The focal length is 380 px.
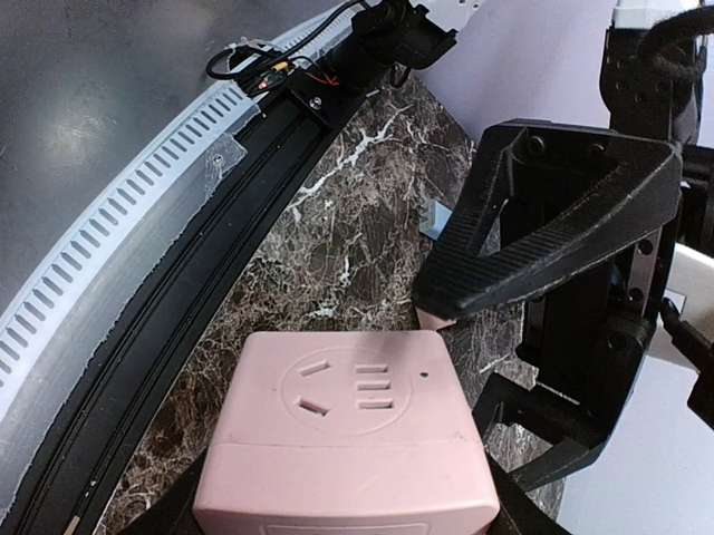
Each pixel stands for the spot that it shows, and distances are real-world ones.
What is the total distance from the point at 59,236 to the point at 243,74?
0.235m

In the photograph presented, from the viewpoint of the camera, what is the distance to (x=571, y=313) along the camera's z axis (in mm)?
136

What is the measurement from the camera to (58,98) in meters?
0.226

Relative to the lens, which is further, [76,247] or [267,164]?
[267,164]

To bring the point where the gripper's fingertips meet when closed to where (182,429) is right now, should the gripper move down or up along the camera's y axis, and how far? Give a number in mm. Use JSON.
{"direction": "down", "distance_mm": 64}

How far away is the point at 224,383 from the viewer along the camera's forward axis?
27.0 cm

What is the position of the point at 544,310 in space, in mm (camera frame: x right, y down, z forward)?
(86, 18, 150)

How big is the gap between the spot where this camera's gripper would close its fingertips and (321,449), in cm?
2.9

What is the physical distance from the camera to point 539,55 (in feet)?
1.575

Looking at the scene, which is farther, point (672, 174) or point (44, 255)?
point (44, 255)

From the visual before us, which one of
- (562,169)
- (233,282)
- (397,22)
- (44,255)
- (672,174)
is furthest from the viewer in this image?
(397,22)

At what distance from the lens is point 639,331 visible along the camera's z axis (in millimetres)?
108

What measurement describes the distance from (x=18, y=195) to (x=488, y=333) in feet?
1.772

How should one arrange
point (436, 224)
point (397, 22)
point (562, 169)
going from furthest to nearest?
point (436, 224)
point (397, 22)
point (562, 169)

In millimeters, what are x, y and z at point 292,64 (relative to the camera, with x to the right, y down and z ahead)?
(-60, -229, 384)

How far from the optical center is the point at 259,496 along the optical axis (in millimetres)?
59

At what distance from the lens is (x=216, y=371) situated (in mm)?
269

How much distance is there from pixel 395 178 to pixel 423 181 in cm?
5.5

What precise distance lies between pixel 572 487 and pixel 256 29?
91.0cm

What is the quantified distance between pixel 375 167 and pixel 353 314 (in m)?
0.180

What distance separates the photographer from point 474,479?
0.201ft

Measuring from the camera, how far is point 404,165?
471 mm

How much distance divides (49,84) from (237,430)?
0.323 metres

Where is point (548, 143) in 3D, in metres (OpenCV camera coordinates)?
(0.063, -0.039, 0.104)

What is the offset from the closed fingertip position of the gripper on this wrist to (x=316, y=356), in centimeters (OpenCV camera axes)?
(-0.8, -2.9, 0.4)

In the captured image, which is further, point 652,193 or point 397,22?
point 397,22

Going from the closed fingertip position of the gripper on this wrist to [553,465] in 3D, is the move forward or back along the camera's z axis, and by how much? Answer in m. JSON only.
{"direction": "forward", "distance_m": 0.026}
